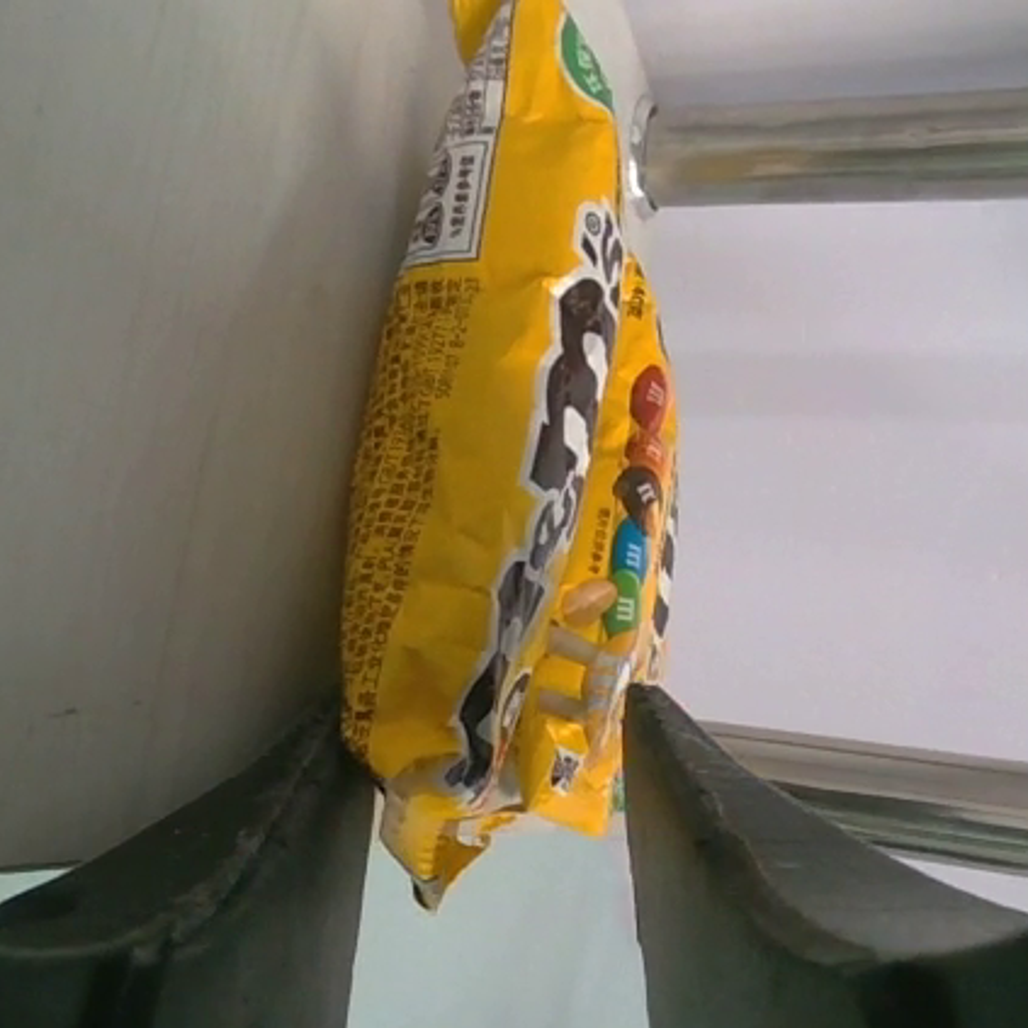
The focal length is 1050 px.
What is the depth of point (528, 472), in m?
0.121
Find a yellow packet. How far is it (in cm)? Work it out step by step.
Pixel: (603, 633)
Edge pixels: (559, 822), (665, 355)
Apparent size = √((665 - 559)² + (822 - 355)²) = 479 px
Physical size ≈ 9.3 cm
Depth = focal length × physical size / apparent size = 1050 × 9.3 / 479 = 20.4 cm
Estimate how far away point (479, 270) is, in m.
0.125
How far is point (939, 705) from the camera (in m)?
0.428
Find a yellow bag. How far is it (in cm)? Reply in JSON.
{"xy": [496, 341], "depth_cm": 12.2}
